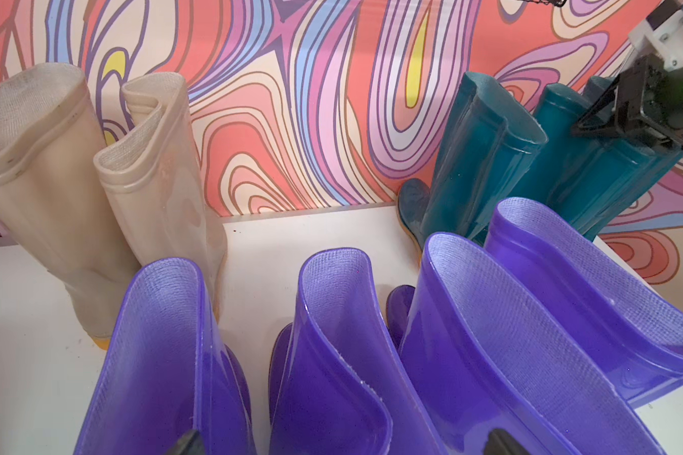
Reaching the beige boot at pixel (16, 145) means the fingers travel 231 mm left, 47 mm up and 185 mm forward.
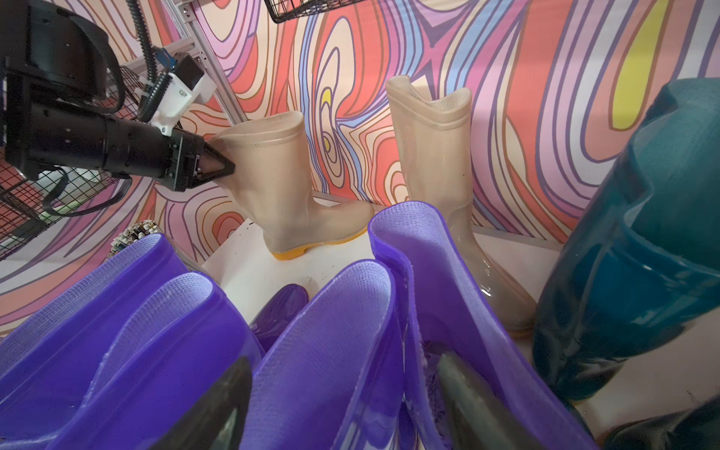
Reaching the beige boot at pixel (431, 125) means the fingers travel 84 mm right, 57 mm up and 214 mm forward.
